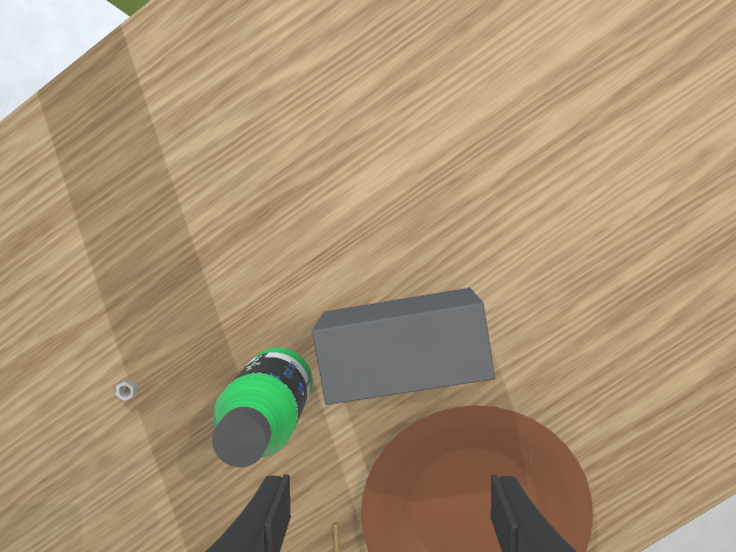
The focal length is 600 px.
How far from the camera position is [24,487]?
0.454 m

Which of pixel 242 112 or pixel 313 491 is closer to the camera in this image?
pixel 242 112

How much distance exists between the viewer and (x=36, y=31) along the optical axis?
1.103 m

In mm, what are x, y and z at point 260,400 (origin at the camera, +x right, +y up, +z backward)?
(-62, -72, -343)

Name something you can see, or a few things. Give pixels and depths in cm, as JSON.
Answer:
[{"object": "plate", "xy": [452, 482], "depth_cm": 43.4}, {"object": "bottle", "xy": [261, 407], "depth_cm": 34.0}, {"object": "nut", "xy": [123, 393], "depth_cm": 43.9}, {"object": "block", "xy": [403, 346], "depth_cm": 36.0}]

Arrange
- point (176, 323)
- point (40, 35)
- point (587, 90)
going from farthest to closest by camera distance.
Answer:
point (40, 35)
point (176, 323)
point (587, 90)

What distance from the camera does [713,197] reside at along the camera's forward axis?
0.405m

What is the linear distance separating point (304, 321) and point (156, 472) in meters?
0.162

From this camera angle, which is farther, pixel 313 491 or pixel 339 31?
pixel 313 491

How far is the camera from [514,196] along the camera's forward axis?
1.349ft

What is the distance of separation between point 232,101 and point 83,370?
0.741ft

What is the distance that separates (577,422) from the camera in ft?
1.406

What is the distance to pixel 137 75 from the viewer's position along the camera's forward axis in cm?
41.3

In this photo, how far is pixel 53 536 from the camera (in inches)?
18.04

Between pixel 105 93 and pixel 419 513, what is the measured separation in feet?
1.230

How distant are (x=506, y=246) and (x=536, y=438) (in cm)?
13.7

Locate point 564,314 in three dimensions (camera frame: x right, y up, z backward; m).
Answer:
(0.138, -0.027, -0.420)

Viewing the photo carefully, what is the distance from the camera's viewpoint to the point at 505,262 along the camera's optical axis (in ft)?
1.368
